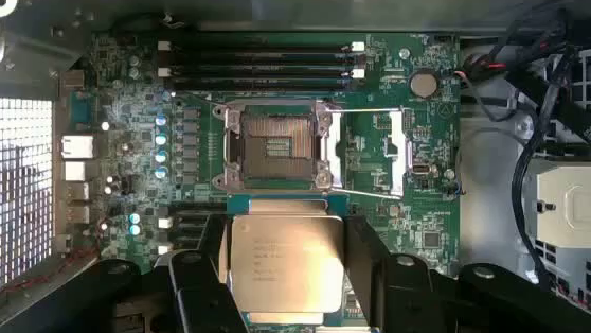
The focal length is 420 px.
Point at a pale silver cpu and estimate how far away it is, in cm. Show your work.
Pixel: (286, 260)
Endpoints: (281, 199), (281, 322)
Size in pixels = 322 - 199 = 123 px
Physical size ≈ 3.9 cm
Distance = focal length · physical size / size in pixels = 420 · 3.9 / 123 = 13.3 cm
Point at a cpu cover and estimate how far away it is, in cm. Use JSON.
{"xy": [395, 153], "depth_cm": 32.6}
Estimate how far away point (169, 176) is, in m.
0.33
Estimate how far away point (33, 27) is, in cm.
22.1
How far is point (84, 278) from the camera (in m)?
0.10
